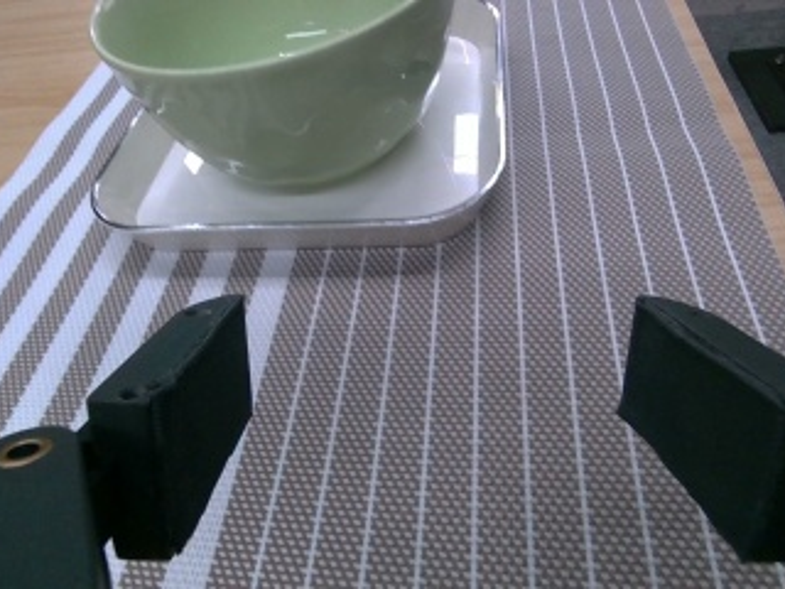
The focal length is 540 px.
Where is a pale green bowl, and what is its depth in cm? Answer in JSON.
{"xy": [280, 82], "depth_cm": 14.5}
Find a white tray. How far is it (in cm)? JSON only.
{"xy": [165, 200], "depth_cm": 21.6}
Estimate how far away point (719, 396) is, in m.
0.072
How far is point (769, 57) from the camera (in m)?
1.264
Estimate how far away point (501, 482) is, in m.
0.131
